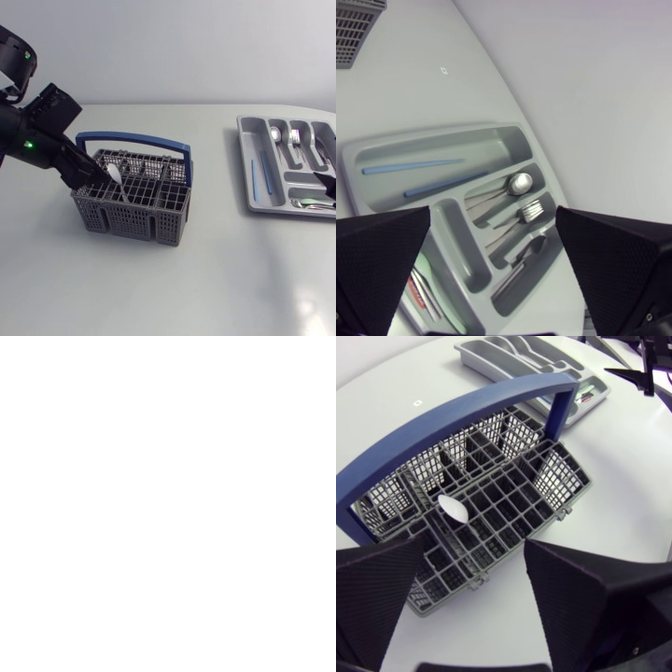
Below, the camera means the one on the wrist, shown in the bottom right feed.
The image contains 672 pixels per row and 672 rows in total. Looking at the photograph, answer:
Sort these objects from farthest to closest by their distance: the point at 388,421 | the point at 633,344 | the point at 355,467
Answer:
the point at 633,344, the point at 388,421, the point at 355,467

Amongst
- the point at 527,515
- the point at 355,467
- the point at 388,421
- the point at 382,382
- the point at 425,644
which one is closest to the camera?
the point at 355,467

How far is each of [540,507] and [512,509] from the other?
31 millimetres

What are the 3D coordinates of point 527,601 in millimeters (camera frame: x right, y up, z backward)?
(34, -134, -269)

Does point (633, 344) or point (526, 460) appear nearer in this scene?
point (526, 460)

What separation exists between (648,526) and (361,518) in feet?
1.51

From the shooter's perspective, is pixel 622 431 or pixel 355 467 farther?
pixel 622 431

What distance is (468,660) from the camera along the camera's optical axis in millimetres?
224

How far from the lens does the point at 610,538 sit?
32.8cm

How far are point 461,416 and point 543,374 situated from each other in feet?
0.27

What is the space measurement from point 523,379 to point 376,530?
169 mm

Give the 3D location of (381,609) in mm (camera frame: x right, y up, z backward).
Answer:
(-45, -42, -63)

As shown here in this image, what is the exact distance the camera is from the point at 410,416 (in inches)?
14.45

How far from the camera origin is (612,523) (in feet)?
1.11

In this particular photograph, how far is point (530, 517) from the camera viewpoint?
0.20 meters

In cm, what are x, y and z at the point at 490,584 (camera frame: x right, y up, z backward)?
(-1.6, -11.0, -27.2)

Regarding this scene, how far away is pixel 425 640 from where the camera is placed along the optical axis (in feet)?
0.74

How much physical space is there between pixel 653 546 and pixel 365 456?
0.46 meters

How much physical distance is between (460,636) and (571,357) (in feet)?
2.33

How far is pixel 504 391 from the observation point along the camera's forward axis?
0.366 ft

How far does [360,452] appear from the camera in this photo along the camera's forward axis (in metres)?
0.32

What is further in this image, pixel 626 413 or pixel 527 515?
pixel 626 413

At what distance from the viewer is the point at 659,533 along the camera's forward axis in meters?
0.35
